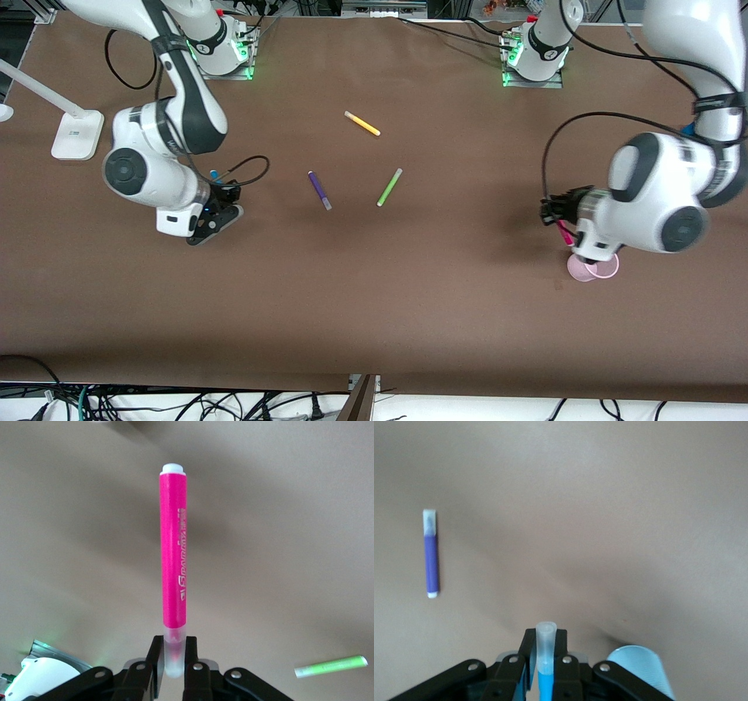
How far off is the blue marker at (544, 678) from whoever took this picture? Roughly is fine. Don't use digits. sixteen centimetres
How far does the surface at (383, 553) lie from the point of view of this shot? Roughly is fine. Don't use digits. thirty-six centimetres
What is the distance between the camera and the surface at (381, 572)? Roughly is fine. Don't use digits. thirty-seven centimetres
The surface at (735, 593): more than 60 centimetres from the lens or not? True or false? false
